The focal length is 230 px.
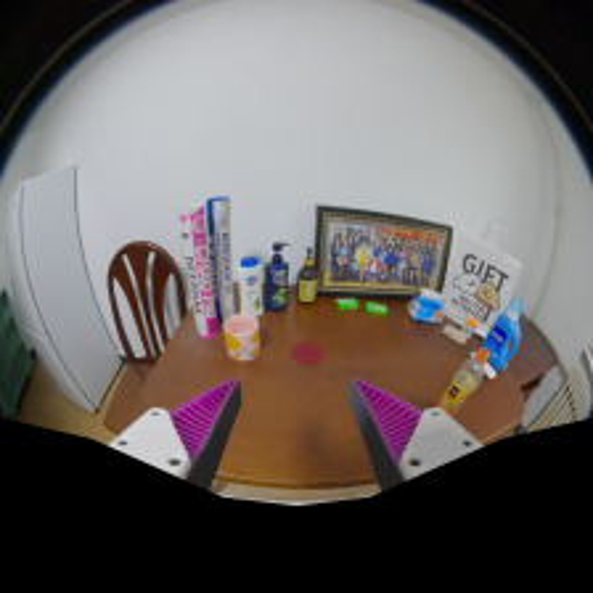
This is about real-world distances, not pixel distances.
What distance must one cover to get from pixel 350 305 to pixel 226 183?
0.675 m

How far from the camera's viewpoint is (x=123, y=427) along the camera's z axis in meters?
0.589

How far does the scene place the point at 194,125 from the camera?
662 millimetres

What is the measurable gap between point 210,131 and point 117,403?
1218 mm

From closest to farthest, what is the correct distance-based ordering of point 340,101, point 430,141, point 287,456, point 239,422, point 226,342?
point 287,456, point 239,422, point 226,342, point 340,101, point 430,141

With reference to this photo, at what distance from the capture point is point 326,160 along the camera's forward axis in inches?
30.44

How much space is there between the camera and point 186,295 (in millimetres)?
979

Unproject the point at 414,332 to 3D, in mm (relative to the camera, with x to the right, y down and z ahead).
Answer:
(416, 132, 746)

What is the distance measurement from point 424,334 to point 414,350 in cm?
11.5

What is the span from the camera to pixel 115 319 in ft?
2.697

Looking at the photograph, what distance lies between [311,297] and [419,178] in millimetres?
702

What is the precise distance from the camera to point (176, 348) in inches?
24.15

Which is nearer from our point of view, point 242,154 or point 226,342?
point 226,342

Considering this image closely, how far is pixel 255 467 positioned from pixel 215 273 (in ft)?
1.749

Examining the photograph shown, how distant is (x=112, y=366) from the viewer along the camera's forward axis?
118.0 cm

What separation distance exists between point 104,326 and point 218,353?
118.5cm

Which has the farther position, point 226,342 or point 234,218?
point 234,218

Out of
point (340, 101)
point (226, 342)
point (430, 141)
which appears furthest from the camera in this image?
point (430, 141)

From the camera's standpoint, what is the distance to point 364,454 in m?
0.374

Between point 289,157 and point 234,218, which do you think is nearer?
point 289,157

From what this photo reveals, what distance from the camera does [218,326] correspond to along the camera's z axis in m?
0.730

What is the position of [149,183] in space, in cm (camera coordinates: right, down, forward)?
(-64.1, -48.1, 75.6)

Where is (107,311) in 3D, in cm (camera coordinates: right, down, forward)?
(-116.5, 9.7, 104.1)
